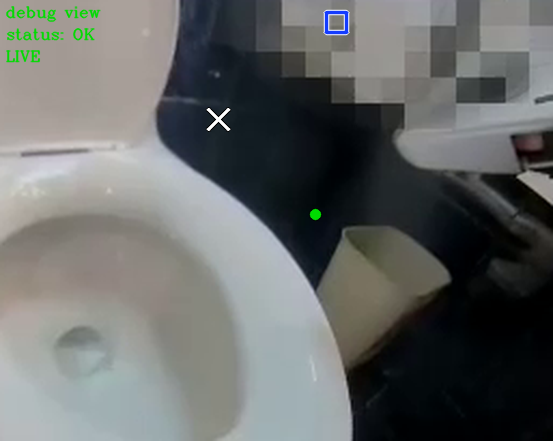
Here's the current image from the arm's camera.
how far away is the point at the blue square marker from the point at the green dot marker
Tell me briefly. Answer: roughly 57.2 cm
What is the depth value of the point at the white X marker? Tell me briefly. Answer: Roughly 87.4 cm.
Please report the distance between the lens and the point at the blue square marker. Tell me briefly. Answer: Approximately 53.3 cm.
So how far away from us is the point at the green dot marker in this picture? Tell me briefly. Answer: About 102.2 cm.
